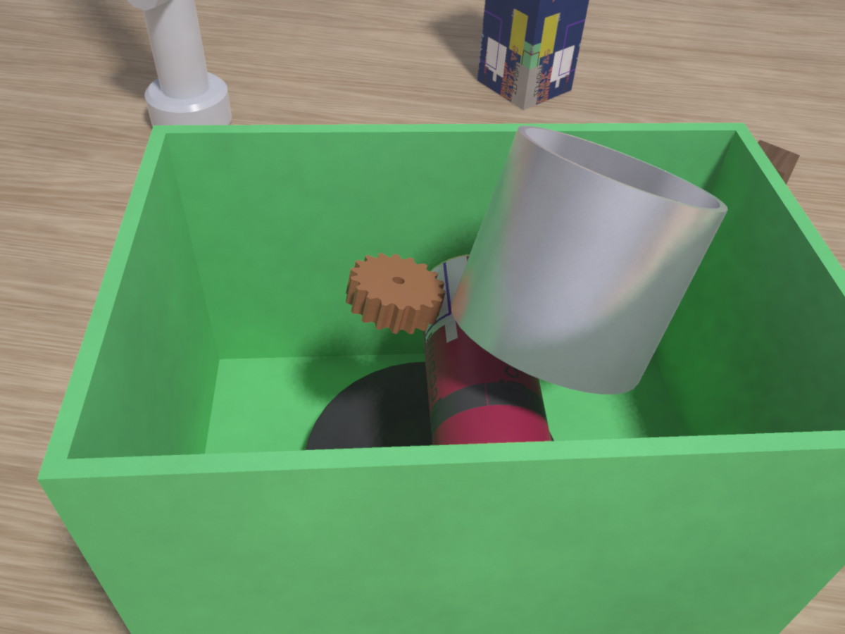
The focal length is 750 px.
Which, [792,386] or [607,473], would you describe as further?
[792,386]

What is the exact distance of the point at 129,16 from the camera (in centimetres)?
82.3

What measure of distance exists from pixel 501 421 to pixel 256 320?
0.203 m

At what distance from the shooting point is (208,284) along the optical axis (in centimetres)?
43.7

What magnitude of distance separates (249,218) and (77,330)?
17.8 cm

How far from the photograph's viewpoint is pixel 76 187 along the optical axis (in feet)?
1.994

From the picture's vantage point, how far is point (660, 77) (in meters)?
0.773

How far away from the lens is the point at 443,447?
0.799 feet

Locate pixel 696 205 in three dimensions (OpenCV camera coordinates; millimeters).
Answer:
(115, -47, 316)

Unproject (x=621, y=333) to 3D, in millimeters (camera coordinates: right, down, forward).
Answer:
(75, 6, 285)

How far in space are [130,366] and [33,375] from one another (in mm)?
214

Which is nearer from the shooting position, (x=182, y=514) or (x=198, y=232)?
(x=182, y=514)

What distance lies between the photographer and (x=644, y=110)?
726 mm

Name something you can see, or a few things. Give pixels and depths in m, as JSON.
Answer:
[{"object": "mug", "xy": [581, 261], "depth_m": 0.272}]

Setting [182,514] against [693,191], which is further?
[693,191]

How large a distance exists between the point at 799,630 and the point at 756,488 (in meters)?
0.166

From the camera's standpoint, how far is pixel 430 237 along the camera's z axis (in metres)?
0.423

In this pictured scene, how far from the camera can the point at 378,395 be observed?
0.451 meters
